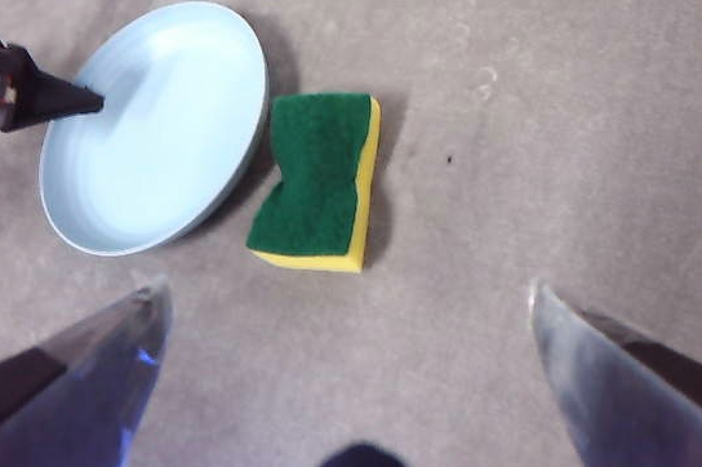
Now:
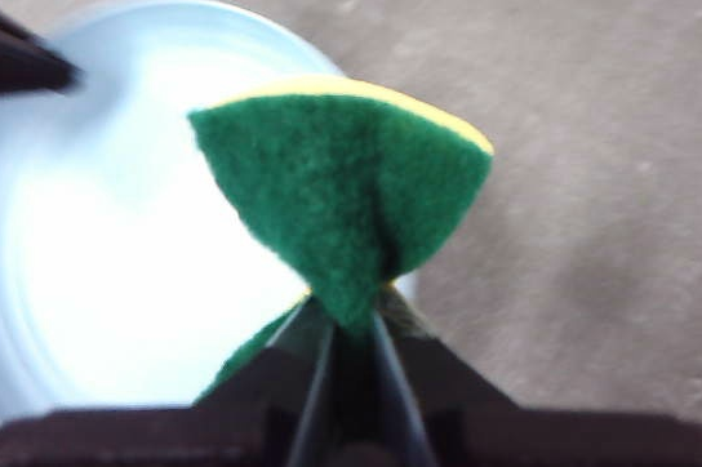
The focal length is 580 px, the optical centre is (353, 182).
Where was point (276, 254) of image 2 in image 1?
moved
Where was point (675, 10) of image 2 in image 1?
out of view
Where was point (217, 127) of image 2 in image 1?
moved
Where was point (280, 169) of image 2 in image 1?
moved
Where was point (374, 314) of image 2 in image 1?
on the gripper
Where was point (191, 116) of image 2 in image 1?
moved
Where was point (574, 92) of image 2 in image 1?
out of view
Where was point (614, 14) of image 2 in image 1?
out of view
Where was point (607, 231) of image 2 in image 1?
[403, 5]
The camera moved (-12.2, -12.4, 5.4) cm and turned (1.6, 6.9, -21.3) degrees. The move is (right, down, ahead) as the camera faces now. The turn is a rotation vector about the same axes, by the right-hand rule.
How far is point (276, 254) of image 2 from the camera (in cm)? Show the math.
Same point in image 1: it moved, so can't triangulate
Estimated depth ≈ 11.7 cm
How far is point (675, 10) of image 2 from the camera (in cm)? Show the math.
Same point in image 1: out of view, so can't triangulate
Estimated depth ≈ 41.2 cm
